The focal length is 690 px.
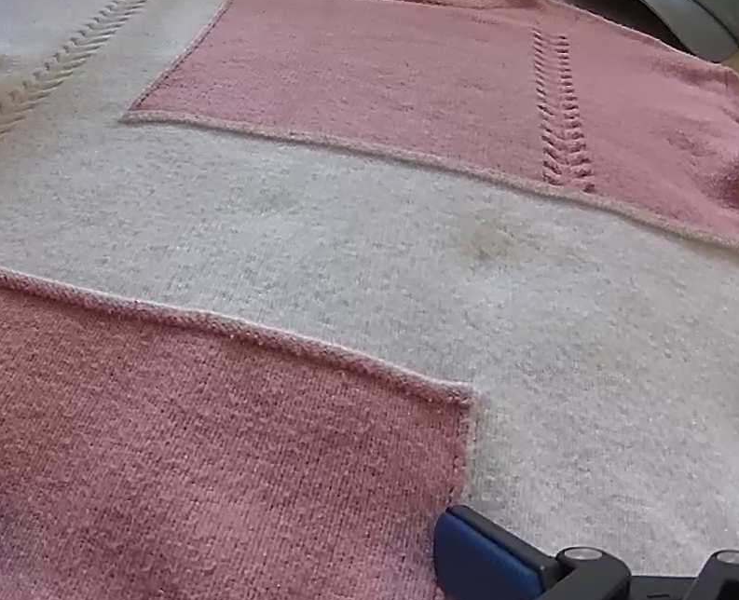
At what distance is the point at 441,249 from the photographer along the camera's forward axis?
0.22 metres

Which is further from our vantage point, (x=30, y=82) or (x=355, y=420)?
(x=30, y=82)

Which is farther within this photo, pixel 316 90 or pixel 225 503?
pixel 316 90

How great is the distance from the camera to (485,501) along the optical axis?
0.506 feet

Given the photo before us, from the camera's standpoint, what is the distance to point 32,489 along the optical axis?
0.14 m

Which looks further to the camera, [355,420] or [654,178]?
[654,178]

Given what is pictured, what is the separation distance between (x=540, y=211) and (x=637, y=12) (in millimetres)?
347

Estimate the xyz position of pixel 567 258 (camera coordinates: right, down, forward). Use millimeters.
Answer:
(67, -14, 227)

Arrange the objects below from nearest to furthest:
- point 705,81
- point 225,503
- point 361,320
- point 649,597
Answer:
1. point 649,597
2. point 225,503
3. point 361,320
4. point 705,81

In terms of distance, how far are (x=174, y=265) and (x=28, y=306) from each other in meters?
0.04

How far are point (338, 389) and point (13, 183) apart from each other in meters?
0.14

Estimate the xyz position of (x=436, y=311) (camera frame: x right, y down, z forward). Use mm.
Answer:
(19, 3, 198)

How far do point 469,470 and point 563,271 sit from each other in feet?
0.29

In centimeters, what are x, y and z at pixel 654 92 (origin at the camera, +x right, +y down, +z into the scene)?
(16.3, -11.4, 35.2)

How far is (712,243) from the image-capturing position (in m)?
0.25

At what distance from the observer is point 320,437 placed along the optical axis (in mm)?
160

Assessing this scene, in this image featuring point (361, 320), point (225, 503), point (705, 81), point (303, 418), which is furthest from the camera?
point (705, 81)

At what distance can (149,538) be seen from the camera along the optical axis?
132 millimetres

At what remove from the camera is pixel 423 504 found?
15.2 centimetres

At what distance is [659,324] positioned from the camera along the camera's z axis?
211 millimetres

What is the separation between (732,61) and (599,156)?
305 mm

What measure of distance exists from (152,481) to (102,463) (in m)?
0.01

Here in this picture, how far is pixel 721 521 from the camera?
16.0 centimetres
